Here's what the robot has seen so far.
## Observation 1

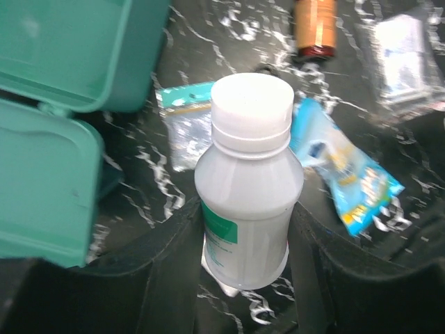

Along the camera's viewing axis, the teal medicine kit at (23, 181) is 29 cm out.
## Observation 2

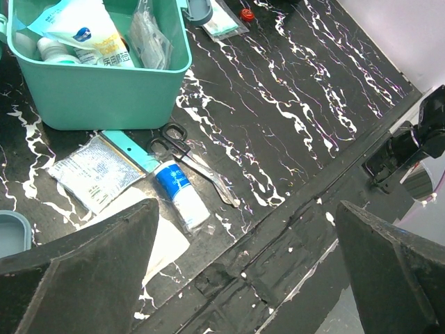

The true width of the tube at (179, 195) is 3 cm.
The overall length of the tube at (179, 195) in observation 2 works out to 8 cm.
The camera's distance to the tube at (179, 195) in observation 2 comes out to 36 cm.
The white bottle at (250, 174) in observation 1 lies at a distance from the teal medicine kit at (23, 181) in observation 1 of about 29 cm.
